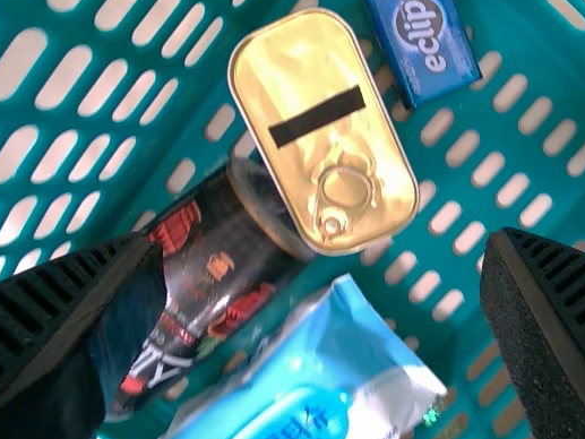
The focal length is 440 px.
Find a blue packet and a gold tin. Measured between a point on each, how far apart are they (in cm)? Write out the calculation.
Blue packet: at (419, 29), depth: about 20.2 cm
Gold tin: at (309, 101), depth: about 18.5 cm
Gap in the image plane: about 6.1 cm
Depth gap = 20.2 - 18.5 = 1.7 cm
Straight-line distance = sqrt(gap in the image plane^2 + depth gap^2) = sqrt(6.1^2 + 1.7^2) = 6.3 cm
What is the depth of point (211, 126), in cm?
23.8
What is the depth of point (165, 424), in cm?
26.8
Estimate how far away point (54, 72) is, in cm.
14.1
